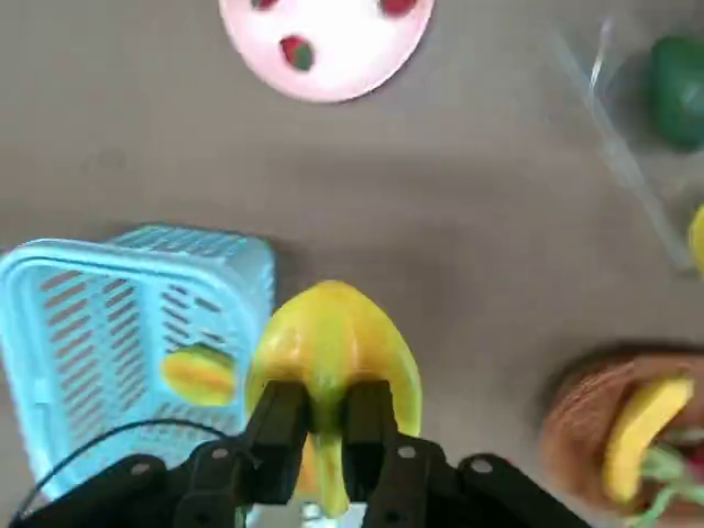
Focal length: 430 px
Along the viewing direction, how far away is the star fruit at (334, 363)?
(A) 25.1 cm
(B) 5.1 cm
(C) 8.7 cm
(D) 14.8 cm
(D)
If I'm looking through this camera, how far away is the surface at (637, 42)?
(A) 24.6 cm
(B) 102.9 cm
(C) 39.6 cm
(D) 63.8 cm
(C)
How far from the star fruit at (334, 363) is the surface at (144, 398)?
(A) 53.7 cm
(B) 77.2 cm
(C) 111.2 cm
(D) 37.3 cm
(A)
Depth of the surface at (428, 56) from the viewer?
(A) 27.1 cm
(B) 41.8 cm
(B)
